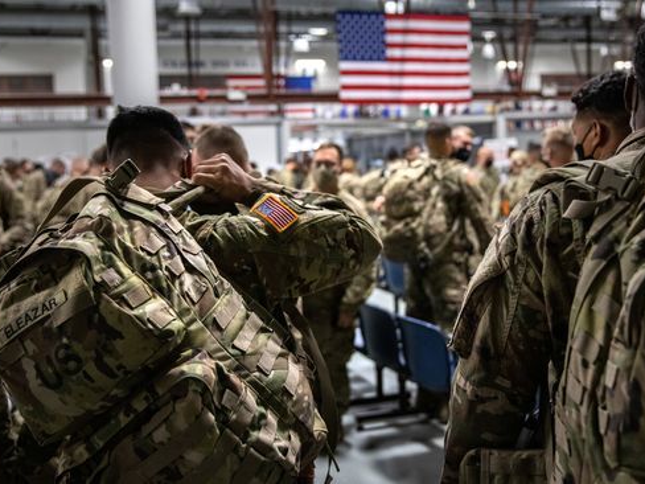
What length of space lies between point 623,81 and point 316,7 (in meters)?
11.8

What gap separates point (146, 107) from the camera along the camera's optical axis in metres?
2.13

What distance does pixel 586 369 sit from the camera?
131 cm

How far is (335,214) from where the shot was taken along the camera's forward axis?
222cm

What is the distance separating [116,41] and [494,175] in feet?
22.5

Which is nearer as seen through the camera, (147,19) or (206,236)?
(206,236)

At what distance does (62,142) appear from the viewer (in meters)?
17.9

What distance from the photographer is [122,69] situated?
446 cm

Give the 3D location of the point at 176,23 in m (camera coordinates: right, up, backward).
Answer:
(-3.20, 4.79, -16.73)

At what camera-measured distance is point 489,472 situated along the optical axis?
60.8 inches

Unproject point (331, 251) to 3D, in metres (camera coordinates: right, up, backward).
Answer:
(0.02, -0.03, -2.21)

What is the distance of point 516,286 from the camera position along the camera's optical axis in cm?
153

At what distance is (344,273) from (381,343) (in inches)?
110

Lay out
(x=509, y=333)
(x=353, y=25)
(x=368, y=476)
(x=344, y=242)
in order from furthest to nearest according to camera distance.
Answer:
(x=353, y=25)
(x=368, y=476)
(x=344, y=242)
(x=509, y=333)

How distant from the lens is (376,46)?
7846 mm

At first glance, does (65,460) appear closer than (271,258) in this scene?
Yes

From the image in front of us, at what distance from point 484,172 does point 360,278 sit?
608 centimetres

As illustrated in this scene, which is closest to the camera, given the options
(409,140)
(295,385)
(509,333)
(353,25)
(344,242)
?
(509,333)

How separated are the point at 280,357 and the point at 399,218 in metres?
3.96

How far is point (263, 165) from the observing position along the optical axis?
14.3m

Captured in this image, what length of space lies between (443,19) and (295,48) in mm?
10302

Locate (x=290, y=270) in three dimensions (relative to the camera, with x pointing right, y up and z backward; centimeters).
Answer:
(-9, -8, -215)
